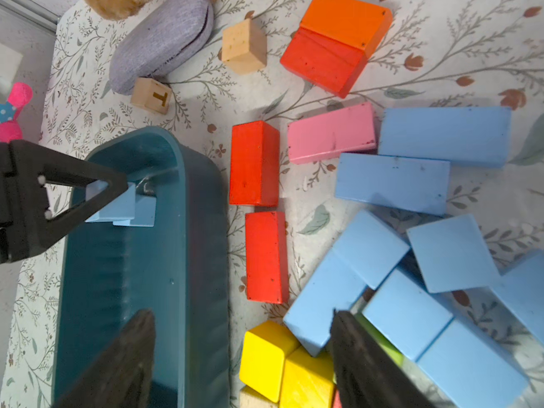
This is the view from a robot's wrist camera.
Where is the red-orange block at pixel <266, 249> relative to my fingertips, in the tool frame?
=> right: 16 mm, down: 55 mm, forward: 99 mm
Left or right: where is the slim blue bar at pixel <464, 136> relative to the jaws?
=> right
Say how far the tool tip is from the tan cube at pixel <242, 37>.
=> about 209 mm
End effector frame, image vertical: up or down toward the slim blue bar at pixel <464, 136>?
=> up
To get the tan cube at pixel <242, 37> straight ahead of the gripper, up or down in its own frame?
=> up
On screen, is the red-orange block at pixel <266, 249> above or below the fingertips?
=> above
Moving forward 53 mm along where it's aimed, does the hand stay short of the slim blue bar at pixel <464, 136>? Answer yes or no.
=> yes
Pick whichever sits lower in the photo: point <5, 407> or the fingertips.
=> point <5, 407>
